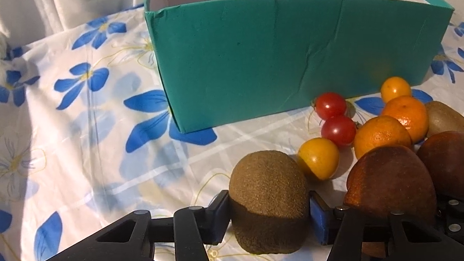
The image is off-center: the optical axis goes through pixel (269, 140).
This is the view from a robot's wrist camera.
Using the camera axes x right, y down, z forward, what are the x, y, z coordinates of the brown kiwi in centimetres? 0.1, 2.9, 12.4
